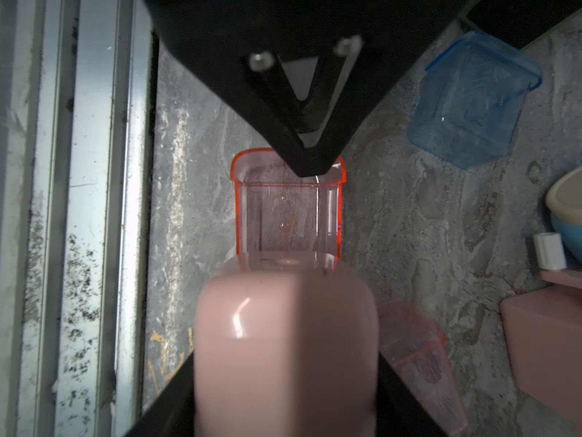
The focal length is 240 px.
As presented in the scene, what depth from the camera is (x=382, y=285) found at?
0.153 metres

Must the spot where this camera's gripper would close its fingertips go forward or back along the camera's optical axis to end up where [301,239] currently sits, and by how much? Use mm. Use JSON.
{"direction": "forward", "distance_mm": 50}

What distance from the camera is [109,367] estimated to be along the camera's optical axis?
13.2 centimetres

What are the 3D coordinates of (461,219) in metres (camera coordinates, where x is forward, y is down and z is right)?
(0.161, 0.000, 0.111)

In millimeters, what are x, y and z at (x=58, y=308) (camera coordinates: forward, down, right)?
(129, 45, -125)

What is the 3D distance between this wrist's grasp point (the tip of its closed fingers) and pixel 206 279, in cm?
6.5

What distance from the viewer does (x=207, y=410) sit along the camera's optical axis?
0.062 metres

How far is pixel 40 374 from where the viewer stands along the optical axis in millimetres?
127

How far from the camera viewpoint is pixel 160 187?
5.36 inches

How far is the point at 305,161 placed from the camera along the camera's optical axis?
0.103 m

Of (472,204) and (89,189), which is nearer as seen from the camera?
(89,189)

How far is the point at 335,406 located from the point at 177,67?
0.542ft

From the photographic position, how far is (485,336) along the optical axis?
163 millimetres

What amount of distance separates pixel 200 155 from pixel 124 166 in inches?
1.63

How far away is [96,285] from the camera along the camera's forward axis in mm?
131

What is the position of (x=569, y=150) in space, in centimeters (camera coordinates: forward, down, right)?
(17.4, -4.4, 19.5)

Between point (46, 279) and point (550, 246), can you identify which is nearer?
point (46, 279)

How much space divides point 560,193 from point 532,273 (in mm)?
51

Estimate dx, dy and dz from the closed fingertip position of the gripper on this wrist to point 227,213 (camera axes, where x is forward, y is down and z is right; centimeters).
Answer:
(4.4, -5.2, -3.6)

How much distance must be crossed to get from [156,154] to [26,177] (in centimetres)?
6.6

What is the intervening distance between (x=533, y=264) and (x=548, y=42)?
145 mm

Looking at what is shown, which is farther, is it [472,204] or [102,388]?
[472,204]

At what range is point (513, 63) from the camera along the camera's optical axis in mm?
138

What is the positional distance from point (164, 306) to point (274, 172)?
0.094m

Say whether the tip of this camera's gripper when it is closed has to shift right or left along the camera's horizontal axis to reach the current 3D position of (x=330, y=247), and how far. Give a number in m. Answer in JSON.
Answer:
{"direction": "right", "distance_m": 0.025}
